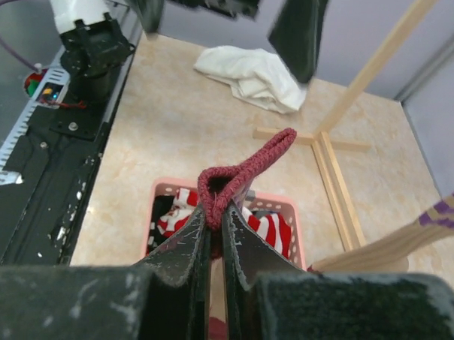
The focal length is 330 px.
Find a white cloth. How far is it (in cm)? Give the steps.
Pixel: (252, 70)
Endpoints: (201, 55), (305, 95)
Span in pixels = √((305 − 201)² + (95 − 55)²) = 111 px
True span ≈ 24.1 cm
Distance = focal length × true span ÷ span in pixels = 330 × 24.1 ÷ 111 = 71.6 cm
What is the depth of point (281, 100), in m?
0.67
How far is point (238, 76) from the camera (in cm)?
67.8
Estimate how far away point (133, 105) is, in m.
0.60
